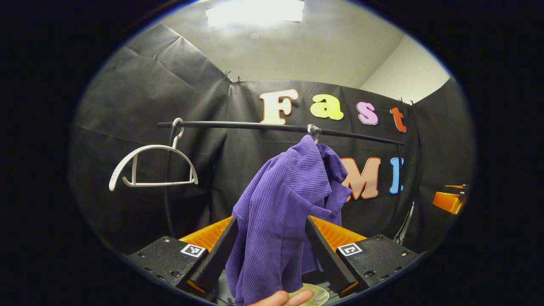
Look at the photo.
Operator: Next: the black rail seen at x=238, y=125 or the spot at pixel x=289, y=182, which is closer to the camera?
Robot: the spot at pixel x=289, y=182
Operator: Next: the purple ribbed shirt seen at x=288, y=199 or the spot at pixel x=247, y=112, which is closer to the camera?
Robot: the purple ribbed shirt seen at x=288, y=199
Operator: Next: the spot at pixel x=284, y=237 or the spot at pixel x=223, y=109, which is closer to the camera?
Robot: the spot at pixel x=284, y=237
Operator: Let me know the depth of the spot at pixel x=293, y=141.
Robot: 76.9cm
